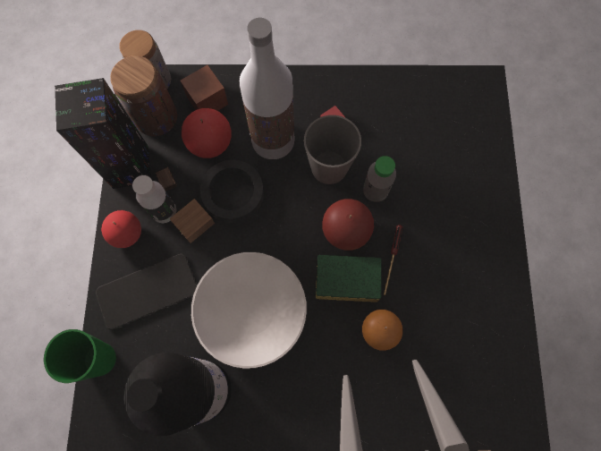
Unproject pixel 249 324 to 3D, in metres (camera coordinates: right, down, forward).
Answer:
(-0.080, 0.157, 0.813)

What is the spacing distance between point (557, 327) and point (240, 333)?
119.7cm

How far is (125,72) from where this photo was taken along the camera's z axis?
79.4 cm

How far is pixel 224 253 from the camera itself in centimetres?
85.1

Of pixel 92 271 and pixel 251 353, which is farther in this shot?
pixel 92 271

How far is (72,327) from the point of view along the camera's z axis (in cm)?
160.4

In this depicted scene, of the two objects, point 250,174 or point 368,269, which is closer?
point 368,269

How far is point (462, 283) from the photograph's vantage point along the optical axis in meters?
0.835

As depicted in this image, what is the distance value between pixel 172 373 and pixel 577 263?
4.966ft

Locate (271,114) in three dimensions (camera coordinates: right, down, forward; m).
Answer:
(-0.043, -0.163, 0.749)

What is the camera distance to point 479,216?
2.848 feet

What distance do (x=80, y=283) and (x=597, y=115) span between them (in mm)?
1844

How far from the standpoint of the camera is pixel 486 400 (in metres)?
0.782

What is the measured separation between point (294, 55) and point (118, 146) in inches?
50.13

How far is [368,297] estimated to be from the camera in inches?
31.24

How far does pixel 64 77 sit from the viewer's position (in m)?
1.869

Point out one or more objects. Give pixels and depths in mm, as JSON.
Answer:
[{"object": "bowl", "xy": [249, 310], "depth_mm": 819}, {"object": "jar", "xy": [144, 95], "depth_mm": 793}, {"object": "bottle", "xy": [267, 95], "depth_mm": 711}, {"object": "cup", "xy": [332, 147], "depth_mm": 886}]

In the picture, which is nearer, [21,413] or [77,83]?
[77,83]
